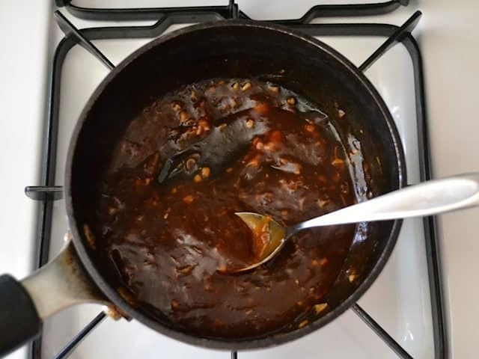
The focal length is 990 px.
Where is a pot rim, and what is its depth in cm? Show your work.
Location: (211, 340)
Endpoints: (169, 334), (304, 35)
Size in pixels = sqrt((304 - 169)**2 + (334 - 35)**2) = 328 px
Physical size ~ 17.5 cm
Depth = focal length * physical size / size in pixels = 990 * 17.5 / 328 = 52.8 cm
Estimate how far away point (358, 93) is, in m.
0.584
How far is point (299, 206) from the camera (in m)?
0.602
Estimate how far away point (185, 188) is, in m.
0.605
